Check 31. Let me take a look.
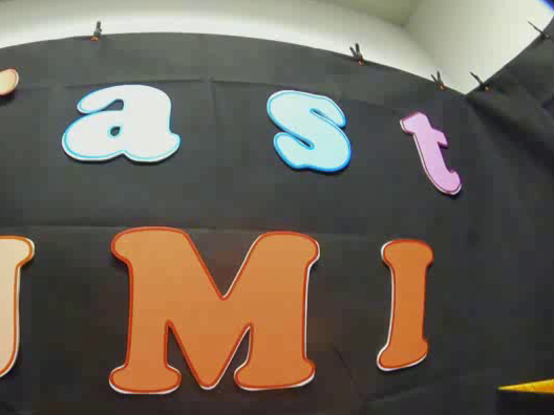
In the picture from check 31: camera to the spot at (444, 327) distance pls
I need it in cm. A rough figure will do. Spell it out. seventy-one centimetres
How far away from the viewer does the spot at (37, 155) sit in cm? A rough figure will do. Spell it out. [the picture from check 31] fifty-one centimetres
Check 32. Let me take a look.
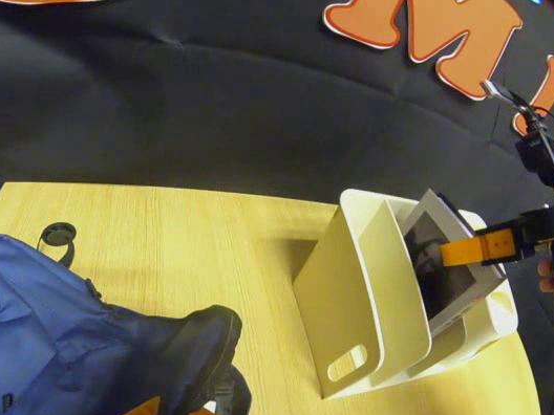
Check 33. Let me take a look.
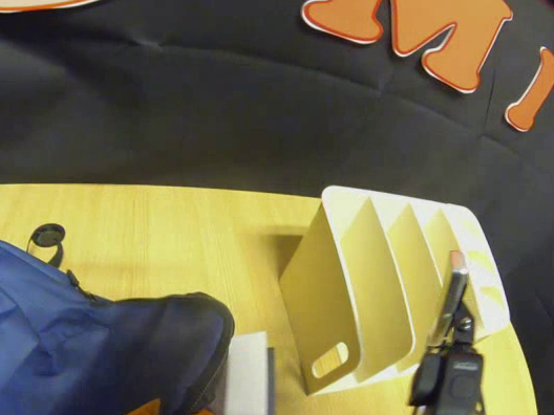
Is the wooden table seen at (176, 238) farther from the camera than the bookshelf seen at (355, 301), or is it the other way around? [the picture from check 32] the wooden table
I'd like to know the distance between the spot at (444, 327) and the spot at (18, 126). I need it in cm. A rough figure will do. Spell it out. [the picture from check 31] one hundred seven centimetres
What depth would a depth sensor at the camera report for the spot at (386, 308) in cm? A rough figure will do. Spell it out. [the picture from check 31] sixty-five centimetres
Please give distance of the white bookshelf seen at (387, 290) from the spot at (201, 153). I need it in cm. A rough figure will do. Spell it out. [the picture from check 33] thirty-eight centimetres
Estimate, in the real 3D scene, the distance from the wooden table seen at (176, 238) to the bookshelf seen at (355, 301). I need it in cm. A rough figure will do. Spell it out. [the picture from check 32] thirty-one centimetres
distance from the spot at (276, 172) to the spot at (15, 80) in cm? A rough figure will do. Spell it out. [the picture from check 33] forty-seven centimetres
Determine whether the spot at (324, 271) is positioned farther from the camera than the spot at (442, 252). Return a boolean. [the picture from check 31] false
